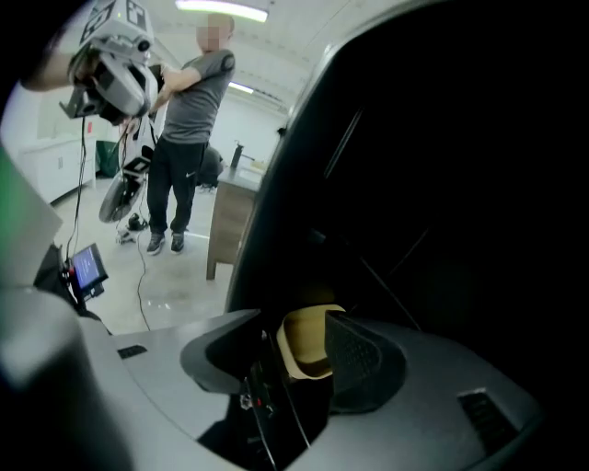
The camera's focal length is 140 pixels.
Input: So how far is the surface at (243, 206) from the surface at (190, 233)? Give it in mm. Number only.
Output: 912
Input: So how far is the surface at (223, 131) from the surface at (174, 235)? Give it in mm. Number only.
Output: 4456
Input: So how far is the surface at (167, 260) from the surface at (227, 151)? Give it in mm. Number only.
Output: 4476
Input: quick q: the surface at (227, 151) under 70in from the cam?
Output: no
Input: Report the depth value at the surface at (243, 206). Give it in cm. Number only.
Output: 73.5
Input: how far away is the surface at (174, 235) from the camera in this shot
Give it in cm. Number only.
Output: 96.8
